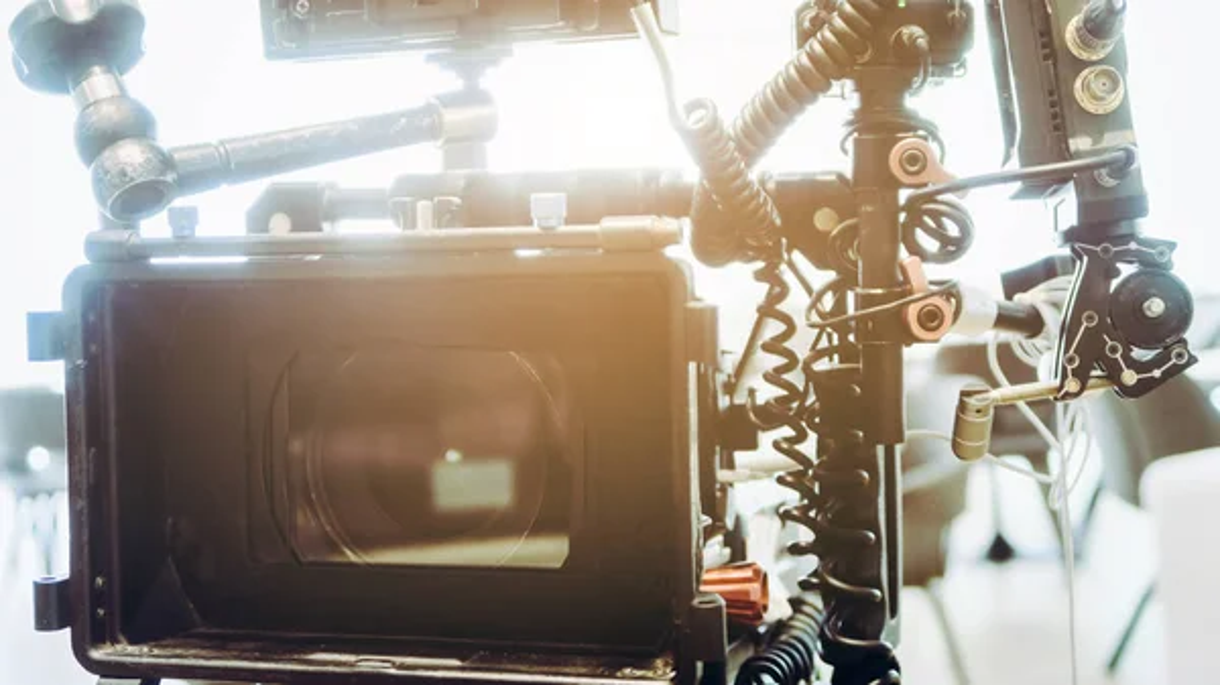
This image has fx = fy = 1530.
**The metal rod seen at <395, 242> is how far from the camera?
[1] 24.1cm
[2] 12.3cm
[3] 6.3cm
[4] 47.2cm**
4

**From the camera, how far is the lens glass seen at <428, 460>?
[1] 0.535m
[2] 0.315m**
1

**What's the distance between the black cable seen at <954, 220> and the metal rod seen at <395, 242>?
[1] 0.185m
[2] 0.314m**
1

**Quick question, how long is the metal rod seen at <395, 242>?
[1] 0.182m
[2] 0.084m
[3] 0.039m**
1

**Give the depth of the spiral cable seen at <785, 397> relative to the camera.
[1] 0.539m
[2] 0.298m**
1

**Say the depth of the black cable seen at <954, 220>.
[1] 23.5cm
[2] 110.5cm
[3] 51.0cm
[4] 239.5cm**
3

